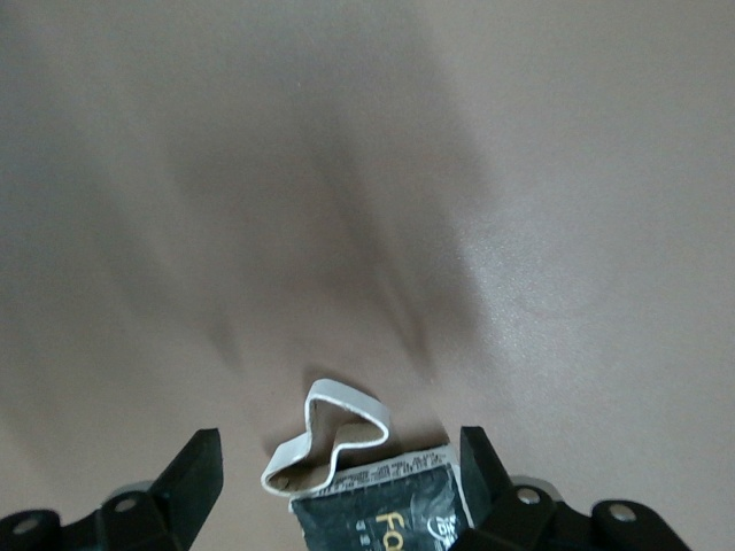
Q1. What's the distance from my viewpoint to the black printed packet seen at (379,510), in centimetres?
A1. Somewhere near 18.5 cm.

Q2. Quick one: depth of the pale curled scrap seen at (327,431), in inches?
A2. About 8.1 in from the camera.

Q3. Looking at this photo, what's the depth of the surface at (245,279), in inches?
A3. The camera is 7.8 in from the surface at (245,279).

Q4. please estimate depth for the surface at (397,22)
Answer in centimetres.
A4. I'd estimate 17.4 cm.

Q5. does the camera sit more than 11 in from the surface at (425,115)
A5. No

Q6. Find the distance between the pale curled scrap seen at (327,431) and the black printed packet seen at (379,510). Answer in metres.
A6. It comes to 0.041 m.

